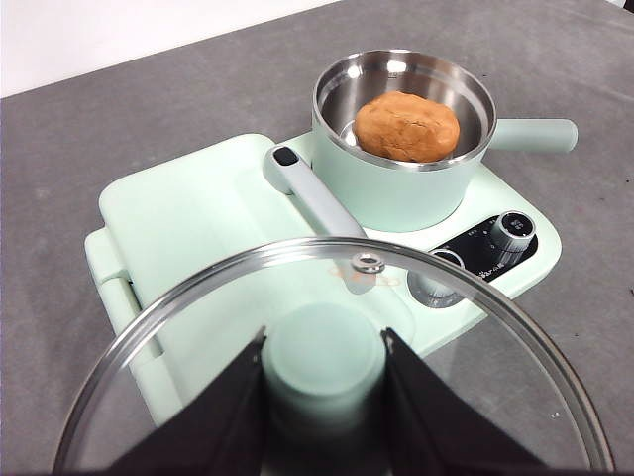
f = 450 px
**Question:** Distance of the spot at pixel column 508, row 22 from the lens? [centimeters] Just the number.
**Answer:** 75.4

**Question:** So how far away from us is the spot at pixel column 342, row 436 in this picture? [centimeters] Just the number.
**Answer:** 10.2

**Question:** Compute the depth of the spot at pixel column 196, row 24 in camera coordinates. [centimeters] Just the number.
**Answer:** 66.8

